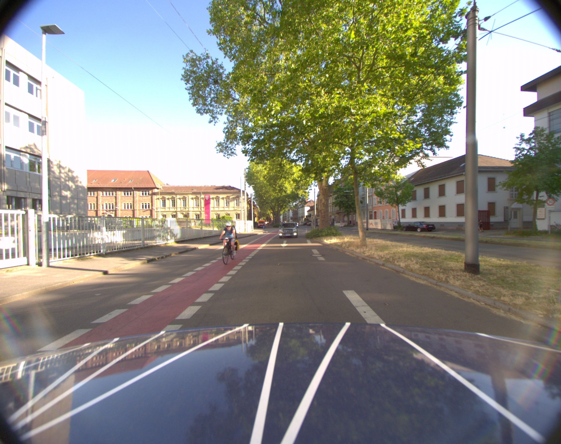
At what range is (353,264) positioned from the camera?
294 inches

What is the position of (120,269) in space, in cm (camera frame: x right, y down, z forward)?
(-629, 175, 769)

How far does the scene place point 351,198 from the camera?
5053cm

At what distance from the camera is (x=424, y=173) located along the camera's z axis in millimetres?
37094

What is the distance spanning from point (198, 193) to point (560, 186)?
194ft

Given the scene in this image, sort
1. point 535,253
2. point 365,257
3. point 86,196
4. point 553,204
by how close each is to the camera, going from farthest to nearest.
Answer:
point 86,196
point 553,204
point 535,253
point 365,257

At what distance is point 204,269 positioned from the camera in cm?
746

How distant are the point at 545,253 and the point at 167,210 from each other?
62309mm

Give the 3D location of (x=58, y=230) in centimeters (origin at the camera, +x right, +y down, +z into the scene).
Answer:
(-881, 25, 777)

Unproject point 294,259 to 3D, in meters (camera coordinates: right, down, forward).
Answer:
(0.58, 1.56, 8.77)

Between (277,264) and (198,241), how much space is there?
12389 millimetres

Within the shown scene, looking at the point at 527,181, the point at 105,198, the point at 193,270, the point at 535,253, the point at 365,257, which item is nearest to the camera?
the point at 193,270

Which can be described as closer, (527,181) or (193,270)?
(193,270)

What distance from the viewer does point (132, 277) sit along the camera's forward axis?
6754 mm

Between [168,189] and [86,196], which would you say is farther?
[168,189]

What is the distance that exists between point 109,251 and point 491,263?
18151mm

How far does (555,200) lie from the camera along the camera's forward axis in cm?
1670

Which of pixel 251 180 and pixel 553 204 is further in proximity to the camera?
pixel 251 180

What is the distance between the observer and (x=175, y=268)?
787 centimetres

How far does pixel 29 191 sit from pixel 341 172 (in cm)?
3508

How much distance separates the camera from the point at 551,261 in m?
7.80

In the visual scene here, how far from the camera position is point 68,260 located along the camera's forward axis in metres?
8.66

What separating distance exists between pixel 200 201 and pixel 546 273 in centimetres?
5762
